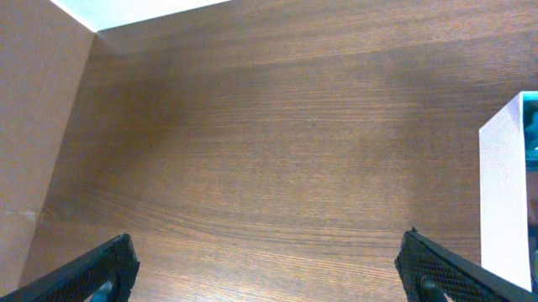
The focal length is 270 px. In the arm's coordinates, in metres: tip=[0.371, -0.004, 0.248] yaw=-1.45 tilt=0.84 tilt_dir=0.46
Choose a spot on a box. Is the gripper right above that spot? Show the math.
Box: at (508, 132)
Going straight down, the gripper lands at: (343, 245)
Gap right in the image ≈ 0.154 m
Gap up in the image ≈ 0.092 m
Image right, in the arm's axes = (cos(yaw), sin(yaw)) = (cos(-1.45), sin(-1.45)) = (0.121, -0.993)
Image up, in the arm's axes = (-sin(yaw), cos(yaw)) = (0.993, 0.121)
Move = gap right × image right + gap up × image up = 0.154 × (0.121, -0.993) + 0.092 × (0.993, 0.121) = (0.110, -0.142) m
Target = tip + move = (0.371, -0.004) + (0.110, -0.142) = (0.481, -0.146) m
Distance to move = √(0.110² + (-0.142)²) = 0.180 m
Lined up (within 0.02 m)? 0.180 ≥ 0.02, so no
